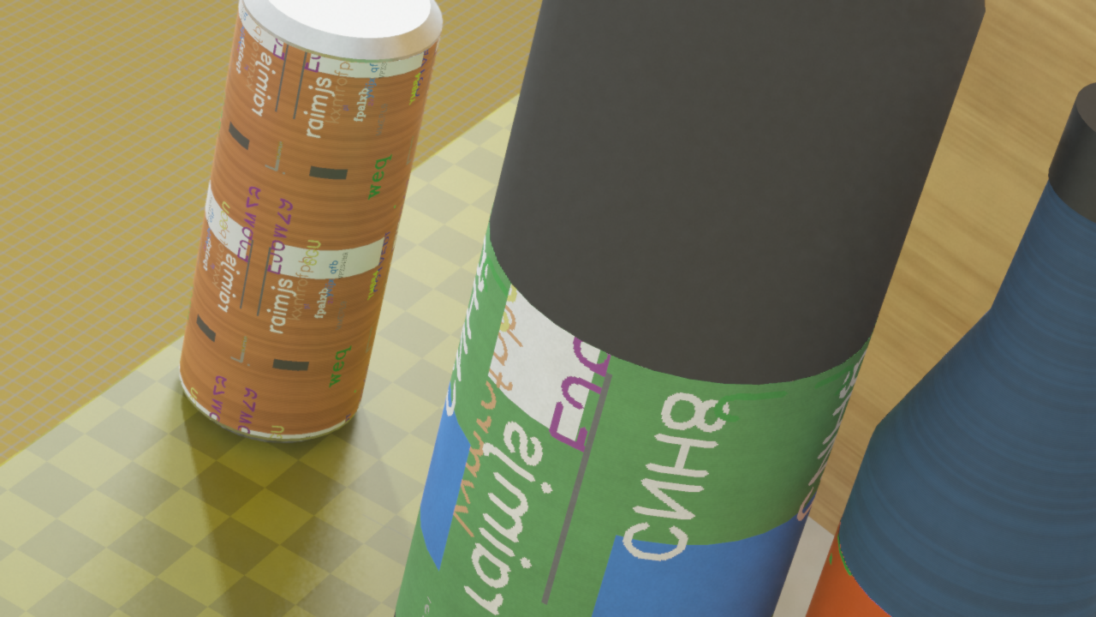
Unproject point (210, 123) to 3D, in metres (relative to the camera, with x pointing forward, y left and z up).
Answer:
(2.526, 0.324, 0.177)

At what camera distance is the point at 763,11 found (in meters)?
0.498

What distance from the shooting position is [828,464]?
0.757 metres

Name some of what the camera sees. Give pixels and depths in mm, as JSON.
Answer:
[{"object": "can", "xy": [304, 210], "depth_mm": 693}]

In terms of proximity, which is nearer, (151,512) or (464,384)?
(464,384)

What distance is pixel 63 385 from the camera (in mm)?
2163

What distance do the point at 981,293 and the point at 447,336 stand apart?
179 millimetres

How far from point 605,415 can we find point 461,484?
51 millimetres

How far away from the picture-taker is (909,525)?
548mm

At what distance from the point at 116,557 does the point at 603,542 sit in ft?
0.578

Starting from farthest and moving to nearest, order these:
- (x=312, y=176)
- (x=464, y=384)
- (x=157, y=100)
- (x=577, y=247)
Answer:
(x=157, y=100) → (x=312, y=176) → (x=464, y=384) → (x=577, y=247)

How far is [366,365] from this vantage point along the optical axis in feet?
2.451

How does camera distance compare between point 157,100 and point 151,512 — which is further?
point 157,100

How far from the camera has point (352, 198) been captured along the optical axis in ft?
2.278

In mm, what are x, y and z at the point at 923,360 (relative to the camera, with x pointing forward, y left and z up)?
(720, -103, -14)

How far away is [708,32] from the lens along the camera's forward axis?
500 millimetres

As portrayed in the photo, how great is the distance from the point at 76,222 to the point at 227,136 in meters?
1.687

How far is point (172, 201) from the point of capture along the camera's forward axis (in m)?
2.408
